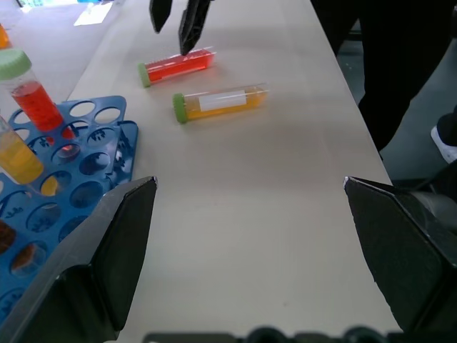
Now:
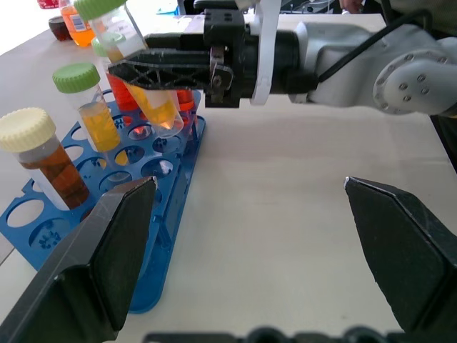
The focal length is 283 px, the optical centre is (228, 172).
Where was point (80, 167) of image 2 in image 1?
[4, 205]
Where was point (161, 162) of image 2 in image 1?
[90, 186]
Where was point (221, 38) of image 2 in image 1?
moved
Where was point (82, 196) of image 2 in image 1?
[8, 239]
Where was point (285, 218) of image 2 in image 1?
[225, 218]
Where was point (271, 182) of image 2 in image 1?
[209, 183]
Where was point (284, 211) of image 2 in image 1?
[224, 211]
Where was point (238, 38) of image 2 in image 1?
moved
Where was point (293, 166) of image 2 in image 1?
[229, 163]
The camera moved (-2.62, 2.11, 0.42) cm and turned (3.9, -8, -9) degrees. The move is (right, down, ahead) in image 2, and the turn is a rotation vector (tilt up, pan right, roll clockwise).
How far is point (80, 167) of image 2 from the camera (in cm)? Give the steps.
Match in image 1: (4, 205)
Lens distortion: small
With the camera's turn undone = (4, 205) rotated by (-3.9, 8, 9) degrees = (58, 191)
Disparity in y = 191 - 167 = 24 px
Pixels from centre = 191 - 172 = 19 px
Depth = (focal length * move down - pixels from centre * move ahead) / disparity = (283 * 2.11 - 19 * 0.42) / 24 = (597.13 - 7.98) / 24 = 589.15 / 24 = 24.5 cm
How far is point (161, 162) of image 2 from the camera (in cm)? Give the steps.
Match in image 1: (90, 186)
Lens distortion: small
With the camera's turn undone = (90, 186) rotated by (-3.9, 8, 9) degrees = (134, 186)
Disparity in x = 134 - 161 = -27 px
Pixels from centre = 134 - 228 = -94 px
Depth = (focal length * move right - pixels from centre * move ahead) / disparity = (283 * (-2.62) - (-94) * 0.42) / (-27) = (-741.46 - (-39.48)) / (-27) = -701.98 / (-27) = 26.0 cm
